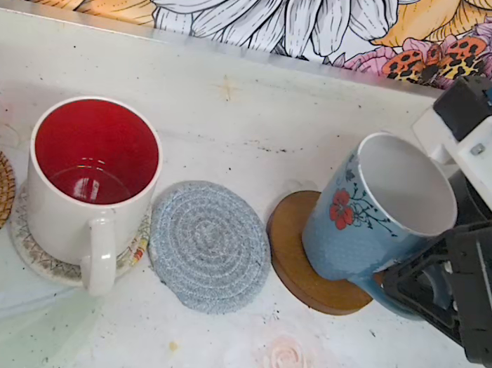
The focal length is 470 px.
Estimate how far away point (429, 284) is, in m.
0.328
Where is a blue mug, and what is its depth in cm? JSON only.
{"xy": [356, 231], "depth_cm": 33.1}
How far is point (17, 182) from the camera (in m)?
0.369
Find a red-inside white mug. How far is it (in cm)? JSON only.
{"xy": [93, 179], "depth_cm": 36.4}
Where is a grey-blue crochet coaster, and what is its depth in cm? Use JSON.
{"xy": [209, 245], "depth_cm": 38.4}
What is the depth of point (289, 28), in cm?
58.8
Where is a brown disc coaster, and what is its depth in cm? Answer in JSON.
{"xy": [328, 291], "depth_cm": 39.0}
